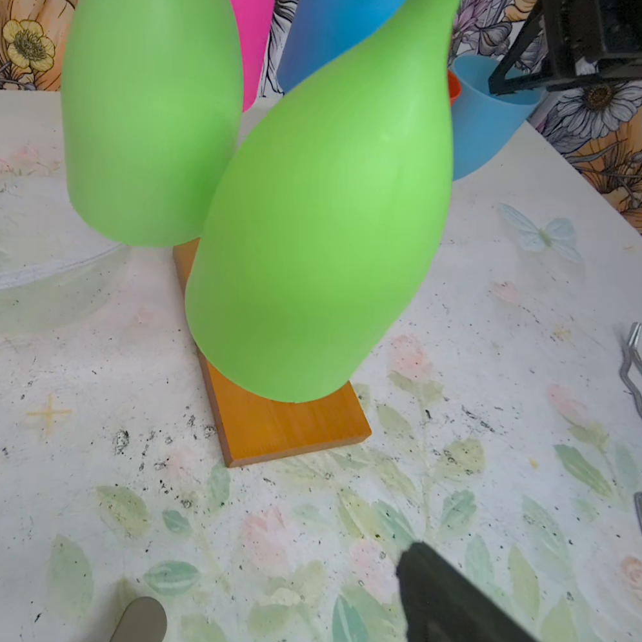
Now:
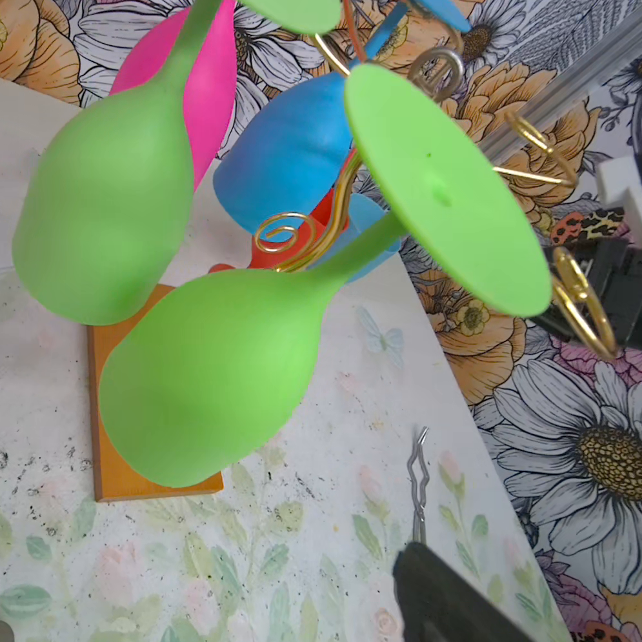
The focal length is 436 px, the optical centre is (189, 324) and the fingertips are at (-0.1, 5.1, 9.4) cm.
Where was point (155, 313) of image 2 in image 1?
[226, 183]
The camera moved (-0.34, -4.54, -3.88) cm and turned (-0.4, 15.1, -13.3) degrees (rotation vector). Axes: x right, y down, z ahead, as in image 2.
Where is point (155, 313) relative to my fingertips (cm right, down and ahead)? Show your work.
Same point in image 1: (226, 183)
Lens distortion: small
Without the rotation = (226, 183) rotated by (0.4, -15.1, 13.3) degrees = (144, 178)
Disparity in y = 178 − 313 = -135 px
Pixels from centre = 178 − 324 = -146 px
Depth = (focal length × move down − pixels from centre × move ahead) / disparity = (436 × (-4.54) − (-146) × (-3.88)) / (-135) = (-1979.44 − 566.48) / (-135) = -2545.92 / (-135) = 18.9 cm
Right of the camera = (x − centre x) × depth / focal length = (155 − 189) × 18.9 / 436 = -1.5 cm
Down from the camera = (y − centre y) × depth / focal length = (313 − 324) × 18.9 / 436 = -0.5 cm
Offset = (right, down, depth) − fingertips = (-1.5, -0.5, 18.9) − (-0.1, 5.1, 9.4) = (-1.4, -5.6, 9.5) cm
Between the fingers? no
